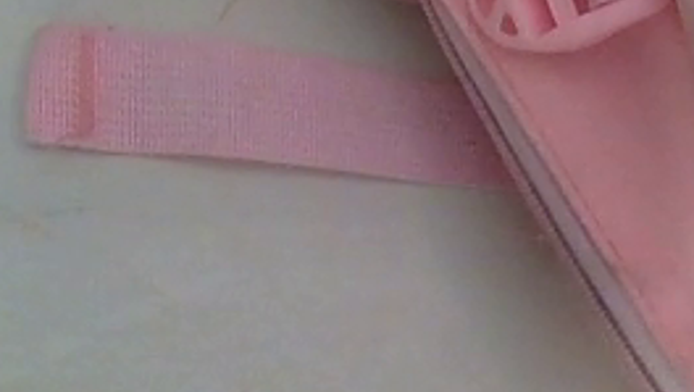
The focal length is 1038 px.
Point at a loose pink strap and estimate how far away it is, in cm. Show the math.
Position in the image: (242, 101)
Edges: (263, 163), (273, 50)
Apparent size = sqrt((273 - 263)^2 + (163 - 50)^2) = 113 px
Physical size: about 2.6 cm
Depth = focal length * physical size / apparent size = 1038 * 2.6 / 113 = 23.9 cm
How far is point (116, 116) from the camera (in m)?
0.214
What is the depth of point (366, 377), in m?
0.221
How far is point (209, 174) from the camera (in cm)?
21.9
